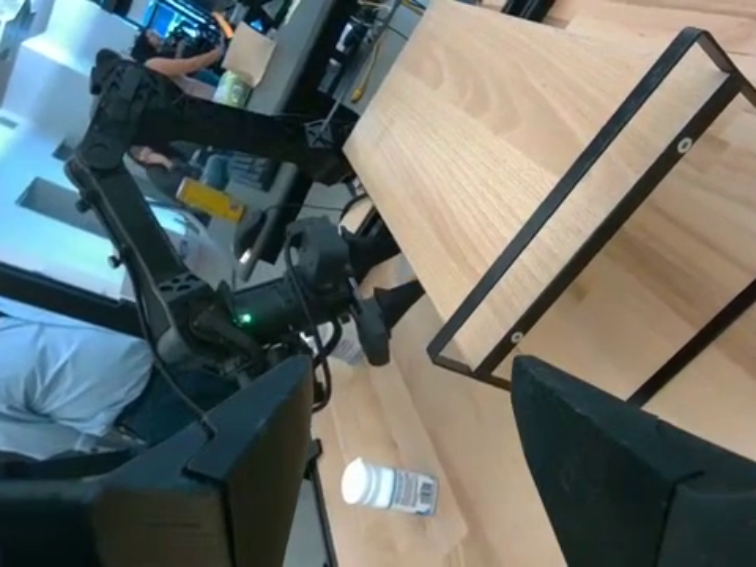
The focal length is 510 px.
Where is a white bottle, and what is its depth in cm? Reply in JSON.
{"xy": [378, 487], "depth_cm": 46.6}
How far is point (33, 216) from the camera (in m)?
4.162
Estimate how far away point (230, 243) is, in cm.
121.1
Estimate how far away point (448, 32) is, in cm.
49.6
